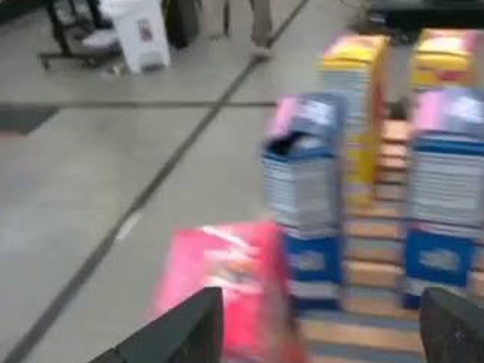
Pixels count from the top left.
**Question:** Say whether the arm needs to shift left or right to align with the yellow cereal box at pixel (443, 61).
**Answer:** Right

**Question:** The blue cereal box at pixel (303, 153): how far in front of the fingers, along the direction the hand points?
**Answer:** 14.7 centimeters

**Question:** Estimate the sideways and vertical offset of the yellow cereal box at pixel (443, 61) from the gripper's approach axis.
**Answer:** Right: 10.3 centimeters, up: 4.7 centimeters

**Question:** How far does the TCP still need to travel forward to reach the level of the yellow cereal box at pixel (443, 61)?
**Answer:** 25.7 centimeters

